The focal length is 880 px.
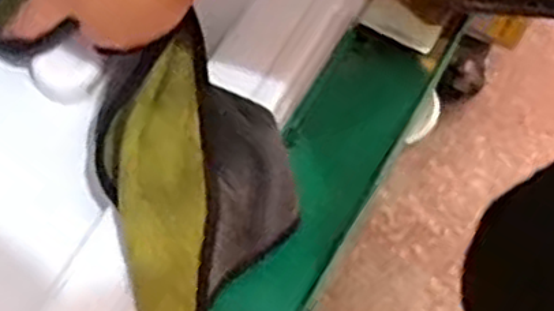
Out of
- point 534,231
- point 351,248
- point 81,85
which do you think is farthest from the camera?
point 351,248

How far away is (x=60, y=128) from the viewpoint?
0.491 meters

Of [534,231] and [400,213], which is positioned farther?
[400,213]

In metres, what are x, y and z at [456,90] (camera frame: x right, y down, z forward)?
(0.162, -0.059, 0.819)

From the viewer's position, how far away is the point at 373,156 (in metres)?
0.599

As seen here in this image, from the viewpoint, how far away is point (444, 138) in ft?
2.617

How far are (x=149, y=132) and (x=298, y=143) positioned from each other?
133mm

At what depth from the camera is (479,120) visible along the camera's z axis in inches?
32.10

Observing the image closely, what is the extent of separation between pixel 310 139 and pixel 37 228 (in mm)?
185

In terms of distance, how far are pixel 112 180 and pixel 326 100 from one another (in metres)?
0.178

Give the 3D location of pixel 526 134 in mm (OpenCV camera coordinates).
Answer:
(223, -19, 817)

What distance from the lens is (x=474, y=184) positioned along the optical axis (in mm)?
785

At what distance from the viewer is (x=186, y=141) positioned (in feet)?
1.491

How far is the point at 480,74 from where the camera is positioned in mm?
826

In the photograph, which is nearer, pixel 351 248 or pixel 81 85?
pixel 81 85

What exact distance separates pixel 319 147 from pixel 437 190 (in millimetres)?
236

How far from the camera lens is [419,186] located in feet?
2.551

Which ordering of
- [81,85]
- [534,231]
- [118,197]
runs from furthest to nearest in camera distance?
1. [81,85]
2. [118,197]
3. [534,231]

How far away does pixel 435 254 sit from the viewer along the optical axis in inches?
29.66

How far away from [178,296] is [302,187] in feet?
0.493

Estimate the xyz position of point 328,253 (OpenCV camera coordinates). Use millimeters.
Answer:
(33, 64, 583)

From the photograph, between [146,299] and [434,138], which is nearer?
[146,299]

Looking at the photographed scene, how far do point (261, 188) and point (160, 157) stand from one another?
63mm
